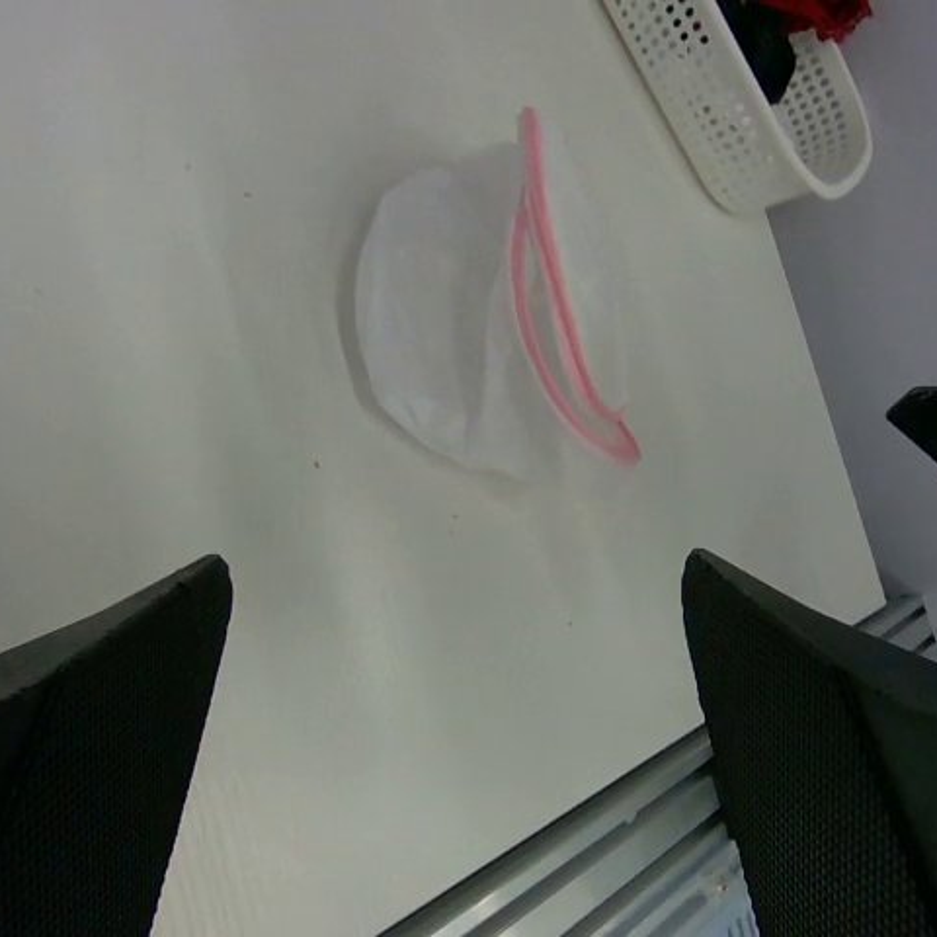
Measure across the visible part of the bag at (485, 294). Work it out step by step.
True size ≈ 19.6 cm
Edge pixels: (447, 169), (542, 477)
Size in the image = √((542 − 447)² + (477 − 169)²) = 322 px
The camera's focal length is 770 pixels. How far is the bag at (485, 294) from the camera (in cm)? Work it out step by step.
Depth = focal length × true size / size in the image = 770 × 19.6 / 322 = 46.9 cm
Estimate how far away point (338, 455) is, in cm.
37.1
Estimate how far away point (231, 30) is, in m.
0.389
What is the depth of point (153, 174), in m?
0.343
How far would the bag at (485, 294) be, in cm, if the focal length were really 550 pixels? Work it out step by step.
Depth = focal length × true size / size in the image = 550 × 19.6 / 322 = 33.5 cm
